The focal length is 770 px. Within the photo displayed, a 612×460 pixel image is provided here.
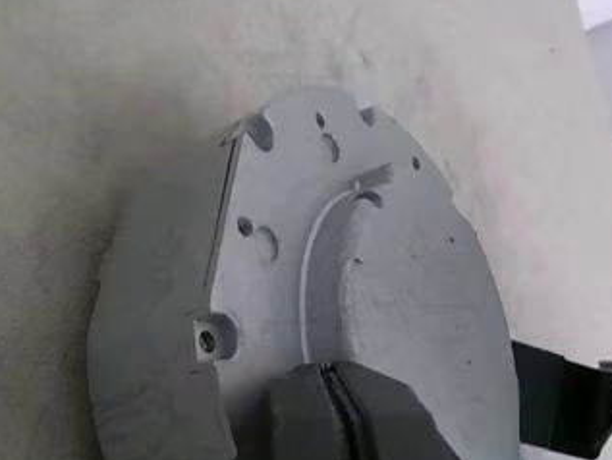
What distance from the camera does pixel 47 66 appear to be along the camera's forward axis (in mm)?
130

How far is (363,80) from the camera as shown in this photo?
0.24 metres

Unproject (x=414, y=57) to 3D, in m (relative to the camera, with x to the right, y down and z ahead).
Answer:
(0.037, -0.059, 0.277)

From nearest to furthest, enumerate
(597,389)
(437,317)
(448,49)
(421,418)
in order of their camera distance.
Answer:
(421,418), (437,317), (597,389), (448,49)

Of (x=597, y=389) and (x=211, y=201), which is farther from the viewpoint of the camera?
(x=597, y=389)

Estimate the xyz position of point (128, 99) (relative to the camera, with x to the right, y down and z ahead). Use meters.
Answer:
(-0.034, -0.024, 0.145)

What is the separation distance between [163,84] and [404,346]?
0.239ft

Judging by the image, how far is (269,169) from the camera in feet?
0.38

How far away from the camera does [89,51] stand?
14.0 centimetres

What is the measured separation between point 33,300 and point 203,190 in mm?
31

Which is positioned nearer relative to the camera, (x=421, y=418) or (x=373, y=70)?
(x=421, y=418)

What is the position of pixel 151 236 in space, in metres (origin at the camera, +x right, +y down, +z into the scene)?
(-0.022, 0.001, 0.109)

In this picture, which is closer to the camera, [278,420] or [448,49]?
[278,420]

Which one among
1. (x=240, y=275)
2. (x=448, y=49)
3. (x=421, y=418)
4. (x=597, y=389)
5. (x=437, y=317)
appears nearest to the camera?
(x=421, y=418)

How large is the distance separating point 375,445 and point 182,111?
103 millimetres

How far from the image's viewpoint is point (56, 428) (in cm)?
10.8

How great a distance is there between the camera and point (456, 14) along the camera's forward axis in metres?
0.33

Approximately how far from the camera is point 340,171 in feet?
0.43

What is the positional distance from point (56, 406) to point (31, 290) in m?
0.02

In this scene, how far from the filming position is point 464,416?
0.14 metres

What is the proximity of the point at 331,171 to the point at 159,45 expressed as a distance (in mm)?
53

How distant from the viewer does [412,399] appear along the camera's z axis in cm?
8.4

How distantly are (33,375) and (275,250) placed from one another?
40 mm
